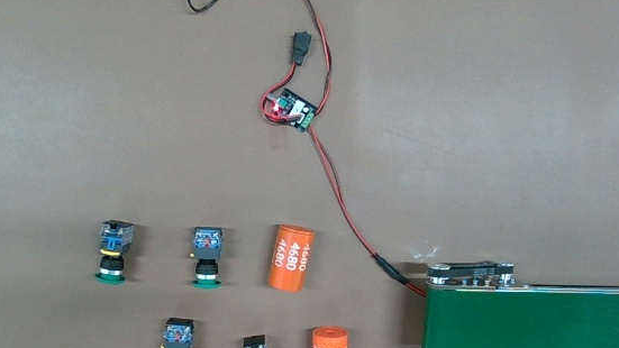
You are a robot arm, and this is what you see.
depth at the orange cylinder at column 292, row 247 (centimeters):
54.2
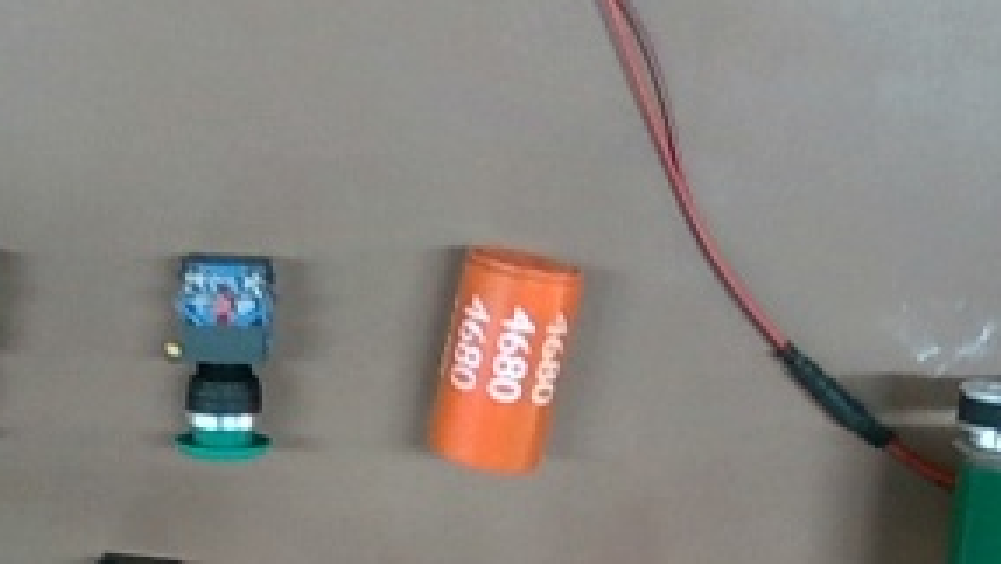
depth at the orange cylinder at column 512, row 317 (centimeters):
50.1
